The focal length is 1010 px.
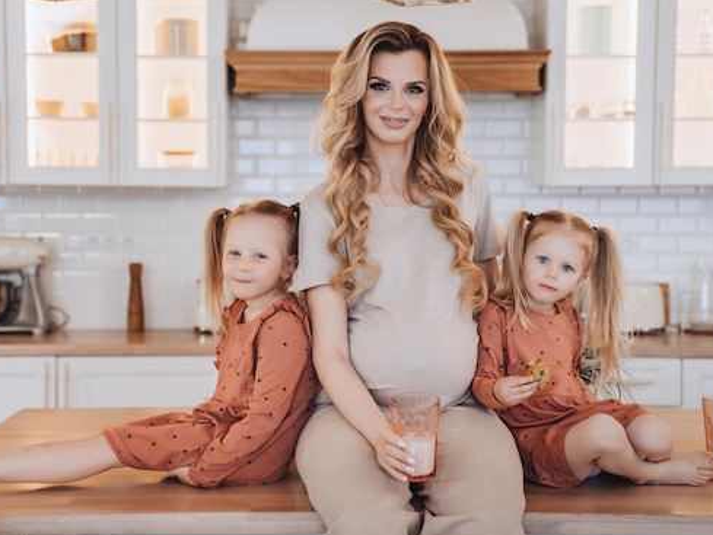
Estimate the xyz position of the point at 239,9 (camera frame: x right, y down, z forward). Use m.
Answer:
(-0.48, -1.07, 4.17)

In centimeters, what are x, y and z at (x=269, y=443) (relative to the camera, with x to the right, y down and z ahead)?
(-17, 34, 193)

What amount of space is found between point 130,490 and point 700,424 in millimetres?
1321

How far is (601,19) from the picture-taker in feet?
12.8

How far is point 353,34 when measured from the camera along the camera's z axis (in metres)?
3.72

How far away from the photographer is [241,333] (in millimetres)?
2056

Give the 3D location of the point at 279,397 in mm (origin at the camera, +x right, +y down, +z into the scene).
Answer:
(-149, 251, 1952)

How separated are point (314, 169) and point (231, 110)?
1.39 ft

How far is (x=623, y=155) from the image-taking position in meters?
3.91

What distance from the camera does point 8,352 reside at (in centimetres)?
366

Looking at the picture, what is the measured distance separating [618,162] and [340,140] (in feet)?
6.66

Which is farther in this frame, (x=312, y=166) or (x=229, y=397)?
(x=312, y=166)

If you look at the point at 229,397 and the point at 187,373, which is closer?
the point at 229,397

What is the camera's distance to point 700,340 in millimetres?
3886

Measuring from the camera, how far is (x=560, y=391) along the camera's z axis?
207 cm

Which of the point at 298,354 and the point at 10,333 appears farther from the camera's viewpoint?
the point at 10,333

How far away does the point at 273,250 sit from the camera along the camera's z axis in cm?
208

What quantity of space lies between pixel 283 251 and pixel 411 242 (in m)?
0.27

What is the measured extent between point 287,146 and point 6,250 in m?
1.20

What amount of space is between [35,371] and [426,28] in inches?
75.3

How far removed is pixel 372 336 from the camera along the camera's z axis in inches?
82.3
